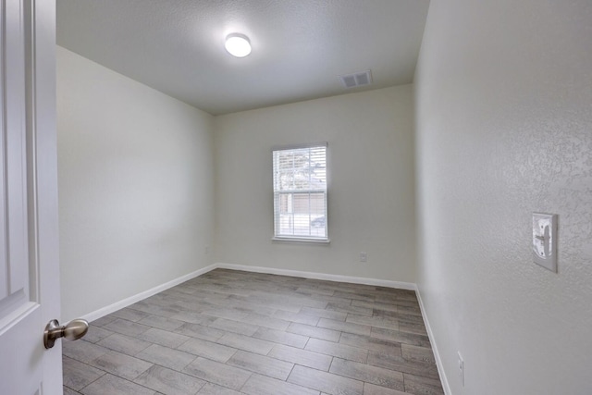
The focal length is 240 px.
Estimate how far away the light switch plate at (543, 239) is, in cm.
55.7
